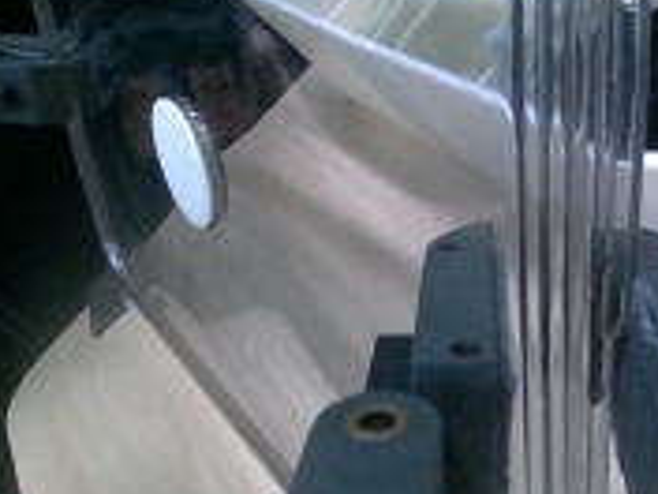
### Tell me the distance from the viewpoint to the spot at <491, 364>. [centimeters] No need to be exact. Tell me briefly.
The camera is separated from the spot at <491, 364> by 8 cm.

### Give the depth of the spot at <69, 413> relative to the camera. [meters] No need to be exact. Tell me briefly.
The range from the camera to the spot at <69, 413> is 0.38 m.

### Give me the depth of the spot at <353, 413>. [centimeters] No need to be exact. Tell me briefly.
In camera coordinates, the spot at <353, 413> has a depth of 7 cm.

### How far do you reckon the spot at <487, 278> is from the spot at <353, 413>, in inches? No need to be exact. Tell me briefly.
The distance separating the spot at <487, 278> and the spot at <353, 413> is roughly 1 in.

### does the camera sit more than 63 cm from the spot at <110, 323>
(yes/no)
No

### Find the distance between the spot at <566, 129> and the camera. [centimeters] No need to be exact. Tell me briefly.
Measured from the camera, the spot at <566, 129> is 8 cm away.

